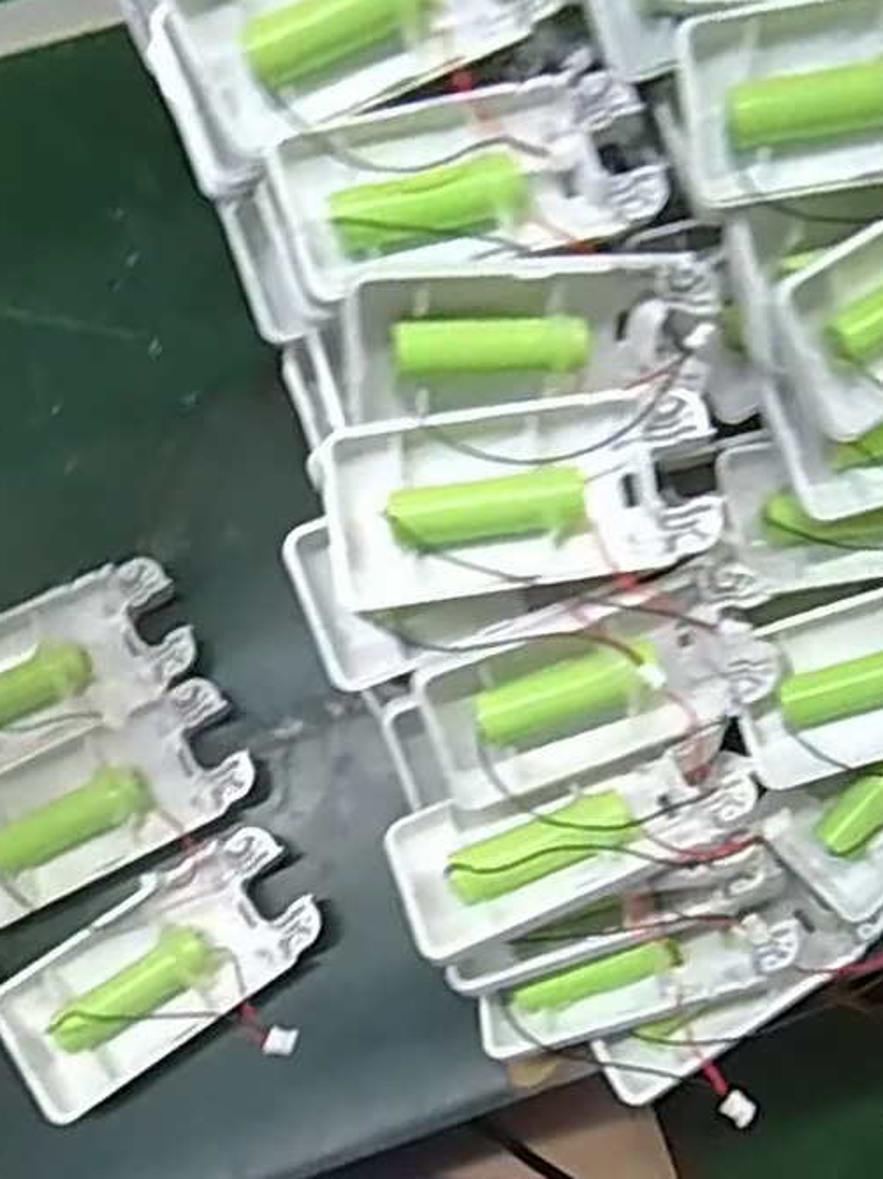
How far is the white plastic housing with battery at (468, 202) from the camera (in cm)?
28.1
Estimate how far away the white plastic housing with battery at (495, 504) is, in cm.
27.4
